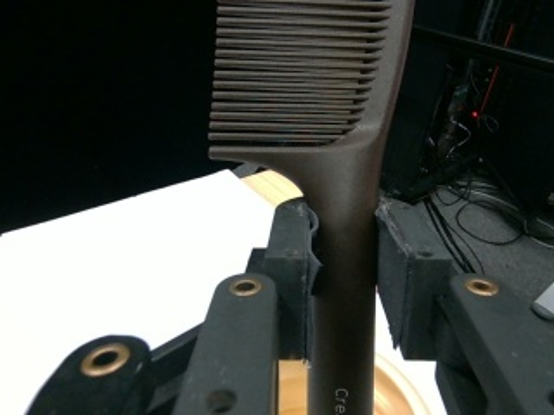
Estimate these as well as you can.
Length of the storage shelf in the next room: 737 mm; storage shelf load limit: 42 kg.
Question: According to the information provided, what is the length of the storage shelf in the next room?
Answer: 737 mm

Question: What depth would a depth sensor at the camera report for the dark brown comb near x=326, y=104?
Answer: 91 millimeters

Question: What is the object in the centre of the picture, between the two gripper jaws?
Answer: A dark brown comb

Question: Find the depth of pixel x=201, y=293.
Answer: 329 millimeters

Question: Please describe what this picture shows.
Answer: A black robotic gripper holds a dark brown comb upright in front of a bright white surface, with a dark background and loose cables on the floor to the right.

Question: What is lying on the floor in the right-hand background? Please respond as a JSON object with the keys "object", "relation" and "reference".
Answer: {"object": "cables", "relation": "on", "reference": "floor"}

